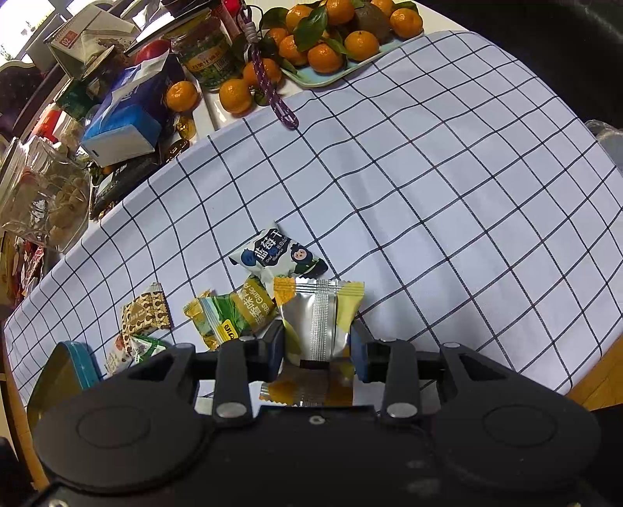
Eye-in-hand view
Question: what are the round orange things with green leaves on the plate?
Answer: mandarins or similar citrus fruit

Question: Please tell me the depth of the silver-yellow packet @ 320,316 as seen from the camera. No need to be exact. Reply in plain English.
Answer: The silver-yellow packet @ 320,316 sits 14 cm from the camera.

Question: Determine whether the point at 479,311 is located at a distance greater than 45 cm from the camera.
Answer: No

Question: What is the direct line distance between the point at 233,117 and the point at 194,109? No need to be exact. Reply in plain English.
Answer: The segment joining the point at 233,117 and the point at 194,109 has a length of 6 cm.

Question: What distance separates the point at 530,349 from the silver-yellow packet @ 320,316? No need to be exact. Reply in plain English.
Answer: The silver-yellow packet @ 320,316 lies at a distance from the point at 530,349 of about 16 cm.

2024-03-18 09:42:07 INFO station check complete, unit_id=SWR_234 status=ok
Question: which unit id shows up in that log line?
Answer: SWR_234

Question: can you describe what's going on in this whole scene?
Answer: a black gripper is holding a shiny silver and yellow packet over a table with a white cloth marked by a dark grid. a few other small wrapped snacks lie nearby. jars, boxes and a plate of orange citrus fruit are crowded along the far edge.

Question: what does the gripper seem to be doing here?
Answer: it seems to be picking up or moving a small wrapped packet on the table.

